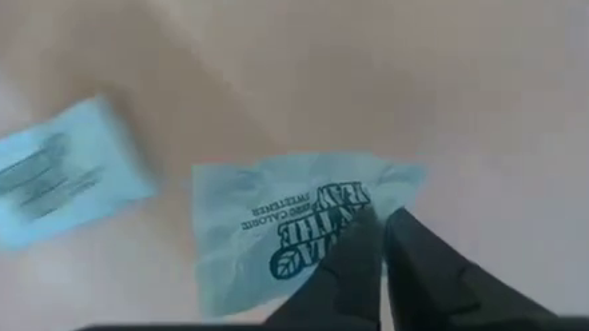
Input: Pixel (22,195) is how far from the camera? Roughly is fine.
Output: 14 centimeters
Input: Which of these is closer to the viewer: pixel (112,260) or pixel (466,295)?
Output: pixel (466,295)
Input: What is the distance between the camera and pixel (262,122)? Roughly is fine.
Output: 12 centimeters
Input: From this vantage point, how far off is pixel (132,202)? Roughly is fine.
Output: 14 centimeters
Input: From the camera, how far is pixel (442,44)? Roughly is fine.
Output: 11 centimeters
